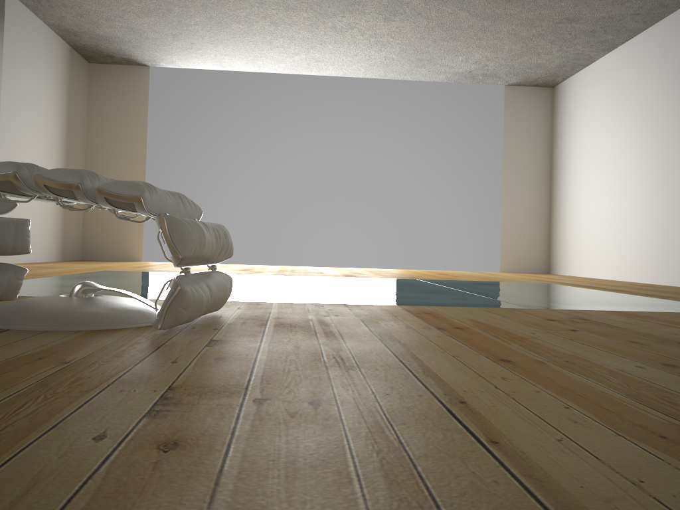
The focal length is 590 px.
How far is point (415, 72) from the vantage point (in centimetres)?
729

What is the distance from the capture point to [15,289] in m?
2.02

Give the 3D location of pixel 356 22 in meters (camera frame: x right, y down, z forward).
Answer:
(0.17, -2.10, 5.74)

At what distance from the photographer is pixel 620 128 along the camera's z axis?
6097 millimetres

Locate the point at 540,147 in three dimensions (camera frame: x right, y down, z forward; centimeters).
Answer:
(263, -119, 773)

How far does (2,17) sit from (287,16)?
99.5 inches

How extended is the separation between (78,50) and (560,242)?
6.25 metres

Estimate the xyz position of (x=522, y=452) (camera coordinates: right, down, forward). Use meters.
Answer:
(0.21, 0.25, 0.68)

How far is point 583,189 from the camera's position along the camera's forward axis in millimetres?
6847

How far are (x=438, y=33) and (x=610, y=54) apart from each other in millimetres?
1955

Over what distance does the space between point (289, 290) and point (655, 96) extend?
4314 mm

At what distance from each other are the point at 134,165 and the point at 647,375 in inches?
277

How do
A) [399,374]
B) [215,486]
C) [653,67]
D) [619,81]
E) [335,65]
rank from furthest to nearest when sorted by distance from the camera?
1. [335,65]
2. [619,81]
3. [653,67]
4. [399,374]
5. [215,486]

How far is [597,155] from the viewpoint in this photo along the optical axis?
6.55m

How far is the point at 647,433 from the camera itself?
768 mm

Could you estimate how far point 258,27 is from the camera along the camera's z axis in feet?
19.5

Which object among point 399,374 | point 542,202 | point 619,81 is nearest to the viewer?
point 399,374

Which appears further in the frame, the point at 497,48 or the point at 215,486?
the point at 497,48

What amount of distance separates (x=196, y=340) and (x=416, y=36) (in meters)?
5.35

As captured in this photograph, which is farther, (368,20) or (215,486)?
(368,20)

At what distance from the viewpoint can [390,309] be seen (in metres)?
2.29

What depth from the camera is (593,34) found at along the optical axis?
19.2ft

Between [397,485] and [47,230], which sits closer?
[397,485]
